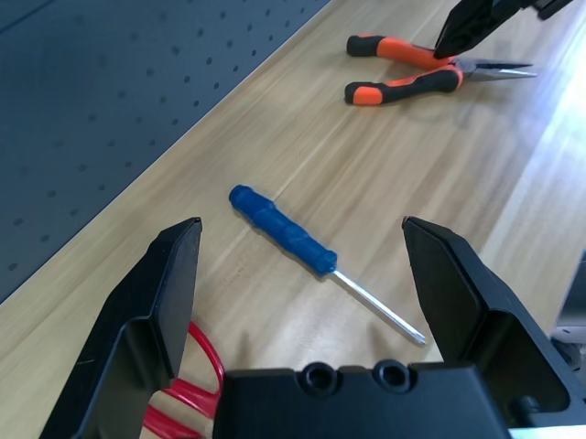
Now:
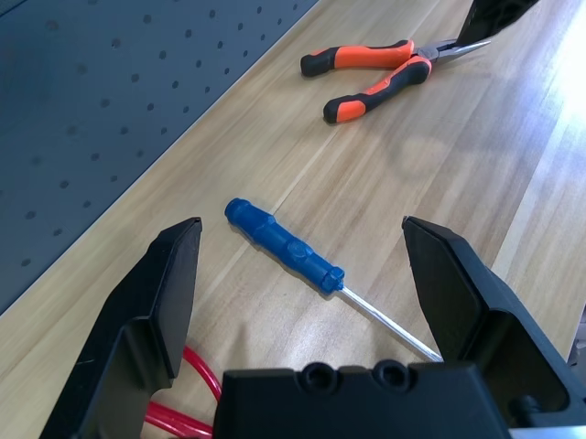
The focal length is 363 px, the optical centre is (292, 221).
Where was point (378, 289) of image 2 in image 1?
[370, 272]
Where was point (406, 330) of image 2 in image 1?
[394, 312]
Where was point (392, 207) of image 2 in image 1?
[386, 197]
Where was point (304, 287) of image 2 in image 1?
[300, 269]
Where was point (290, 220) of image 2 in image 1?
[290, 208]
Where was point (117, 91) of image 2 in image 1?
[134, 82]
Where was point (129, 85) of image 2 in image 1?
[144, 77]
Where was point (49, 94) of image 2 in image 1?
[74, 82]
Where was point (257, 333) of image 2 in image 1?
[254, 310]
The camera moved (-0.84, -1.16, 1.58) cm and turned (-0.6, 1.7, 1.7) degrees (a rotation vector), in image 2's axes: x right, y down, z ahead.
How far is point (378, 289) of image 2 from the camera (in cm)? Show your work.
Same point in image 1: (370, 272)
Lens distortion: small
Without the rotation = (370, 272) rotated by (0.6, -1.7, -1.7) degrees = (360, 266)
Disparity in y = 266 − 289 = -23 px
Pixels from centre = 266 − 221 = 45 px
Depth = (focal length × move down − pixels from centre × move ahead) ÷ disparity = (363 × (-1.16) − 45 × 1.58) ÷ (-23) = (-421.08 − 71.1) ÷ (-23) = -492.18 ÷ (-23) = 21.4 cm
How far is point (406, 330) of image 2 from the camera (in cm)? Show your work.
Same point in image 1: (394, 312)
Lens distortion: small
Without the rotation = (394, 312) rotated by (0.6, -1.7, -1.7) degrees = (385, 304)
Disparity in y = 304 − 330 = -26 px
Pixels from centre = 304 − 221 = 83 px
Depth = (focal length × move down − pixels from centre × move ahead) ÷ disparity = (363 × (-1.16) − 83 × 1.58) ÷ (-26) = (-421.08 − 131.14) ÷ (-26) = -552.22 ÷ (-26) = 21.2 cm
